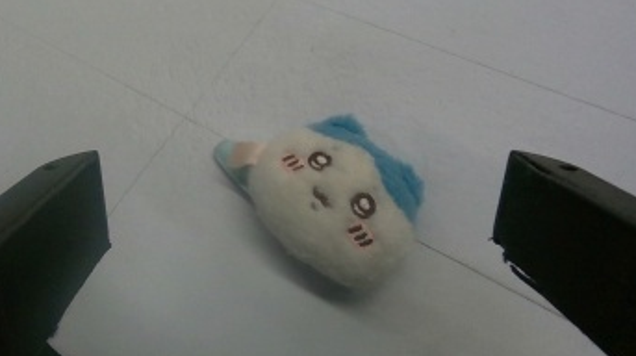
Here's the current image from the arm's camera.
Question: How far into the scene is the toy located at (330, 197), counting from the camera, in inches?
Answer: 5.4

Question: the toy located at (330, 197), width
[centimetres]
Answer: 6.5

